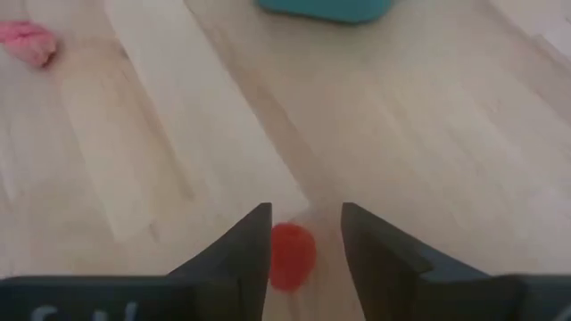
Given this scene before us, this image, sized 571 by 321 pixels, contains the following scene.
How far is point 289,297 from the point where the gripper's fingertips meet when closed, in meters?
0.045

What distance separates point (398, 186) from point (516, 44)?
0.318ft

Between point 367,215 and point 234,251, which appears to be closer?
point 234,251

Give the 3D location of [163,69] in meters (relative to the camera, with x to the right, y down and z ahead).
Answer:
(-0.070, -0.054, 0.168)

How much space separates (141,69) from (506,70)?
0.197 m

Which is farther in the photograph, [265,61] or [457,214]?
[265,61]

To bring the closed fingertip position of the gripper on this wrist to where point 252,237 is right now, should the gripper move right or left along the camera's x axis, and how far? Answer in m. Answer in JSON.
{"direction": "left", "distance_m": 0.019}

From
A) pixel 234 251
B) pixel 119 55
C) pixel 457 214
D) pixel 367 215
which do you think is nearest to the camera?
pixel 234 251

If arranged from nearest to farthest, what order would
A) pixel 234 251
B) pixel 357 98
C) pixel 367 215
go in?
pixel 234 251 < pixel 367 215 < pixel 357 98

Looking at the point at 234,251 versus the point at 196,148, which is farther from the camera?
the point at 196,148

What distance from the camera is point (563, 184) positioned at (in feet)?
0.408

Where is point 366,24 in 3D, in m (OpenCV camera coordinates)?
(0.045, -0.076, 0.159)

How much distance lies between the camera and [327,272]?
5.00 inches

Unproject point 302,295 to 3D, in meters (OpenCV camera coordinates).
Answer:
(0.008, 0.058, 0.126)

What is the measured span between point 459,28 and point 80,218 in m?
0.222

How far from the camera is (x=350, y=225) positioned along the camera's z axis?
94 millimetres

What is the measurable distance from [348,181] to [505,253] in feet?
0.233

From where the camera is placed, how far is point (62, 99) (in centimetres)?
17.2

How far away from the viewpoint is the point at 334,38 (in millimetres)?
159

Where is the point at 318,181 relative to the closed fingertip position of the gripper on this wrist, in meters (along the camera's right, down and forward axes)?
(0.006, -0.009, 0.029)

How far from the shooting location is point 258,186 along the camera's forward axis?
0.142m

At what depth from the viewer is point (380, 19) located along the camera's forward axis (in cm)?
15.8

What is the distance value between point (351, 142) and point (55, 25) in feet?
0.680

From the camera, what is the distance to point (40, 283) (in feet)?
0.111

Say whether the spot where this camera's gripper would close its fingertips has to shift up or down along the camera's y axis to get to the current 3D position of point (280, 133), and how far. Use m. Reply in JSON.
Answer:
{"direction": "up", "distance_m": 0.033}

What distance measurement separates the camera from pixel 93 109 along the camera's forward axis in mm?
167

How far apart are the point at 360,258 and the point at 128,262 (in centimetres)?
11.4
